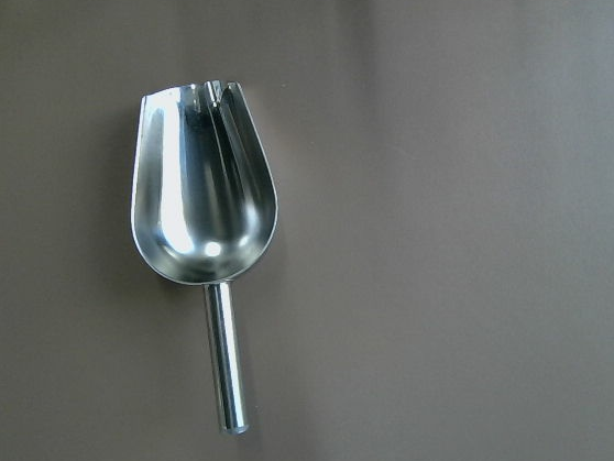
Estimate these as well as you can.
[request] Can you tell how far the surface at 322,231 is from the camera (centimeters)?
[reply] 37 centimeters
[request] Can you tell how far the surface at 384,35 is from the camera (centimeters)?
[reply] 36 centimeters
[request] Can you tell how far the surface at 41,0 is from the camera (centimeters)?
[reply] 38 centimeters
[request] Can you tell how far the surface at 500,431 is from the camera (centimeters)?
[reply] 35 centimeters
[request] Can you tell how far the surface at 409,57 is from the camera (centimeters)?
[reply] 36 centimeters
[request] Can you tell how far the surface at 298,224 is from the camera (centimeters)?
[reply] 37 centimeters
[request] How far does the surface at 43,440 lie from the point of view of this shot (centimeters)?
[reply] 38 centimeters
